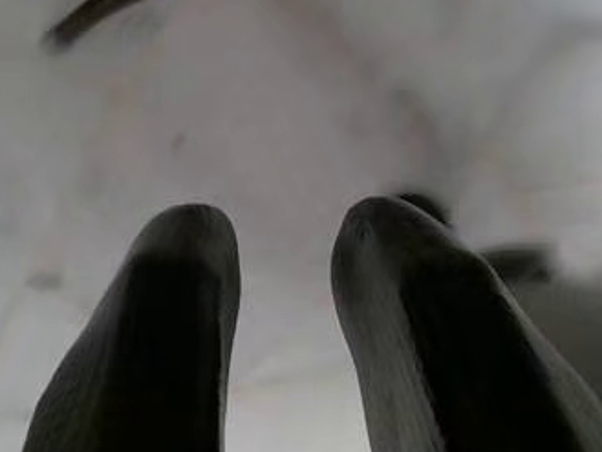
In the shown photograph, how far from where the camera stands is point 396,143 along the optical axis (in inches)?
26.56

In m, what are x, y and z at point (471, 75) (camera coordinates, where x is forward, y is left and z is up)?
(0.672, -0.151, 0.135)

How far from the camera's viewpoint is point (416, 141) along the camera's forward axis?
67.4 cm

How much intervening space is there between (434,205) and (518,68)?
143 millimetres

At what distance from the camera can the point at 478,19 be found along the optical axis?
672mm

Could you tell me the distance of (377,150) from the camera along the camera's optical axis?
67.5 cm

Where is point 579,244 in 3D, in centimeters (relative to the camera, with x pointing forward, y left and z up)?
(66.9, -23.9, -1.5)

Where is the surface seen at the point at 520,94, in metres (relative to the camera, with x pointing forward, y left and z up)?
(0.671, -0.193, 0.117)

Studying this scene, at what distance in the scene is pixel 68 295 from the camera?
2.256ft

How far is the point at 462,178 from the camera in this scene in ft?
2.207

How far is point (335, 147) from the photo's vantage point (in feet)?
2.218

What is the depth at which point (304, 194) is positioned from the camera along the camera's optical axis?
2.218ft

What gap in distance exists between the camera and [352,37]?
0.676m

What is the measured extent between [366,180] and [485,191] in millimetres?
104

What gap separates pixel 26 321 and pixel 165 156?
0.206 m
